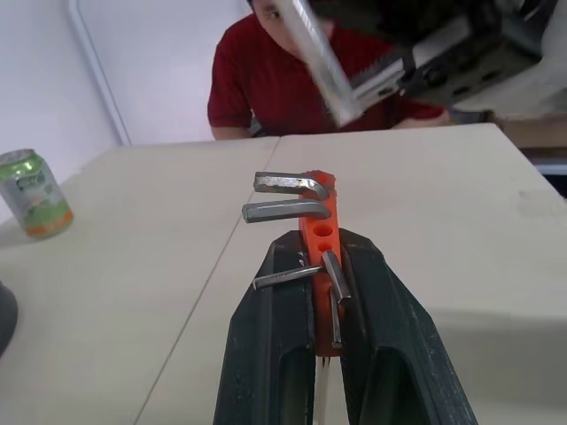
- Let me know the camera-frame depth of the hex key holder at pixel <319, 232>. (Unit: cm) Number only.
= 8.2
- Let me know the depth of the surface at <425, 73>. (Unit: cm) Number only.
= 11.0
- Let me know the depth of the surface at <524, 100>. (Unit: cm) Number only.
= 14.1
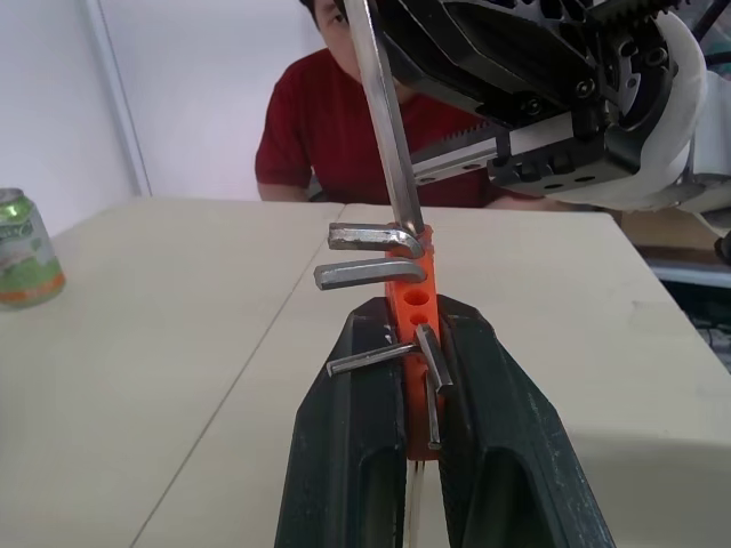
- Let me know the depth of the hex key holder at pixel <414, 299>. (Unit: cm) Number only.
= 8.0
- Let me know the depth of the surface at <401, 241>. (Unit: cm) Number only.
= 7.7
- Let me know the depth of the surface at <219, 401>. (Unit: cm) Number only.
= 33.5
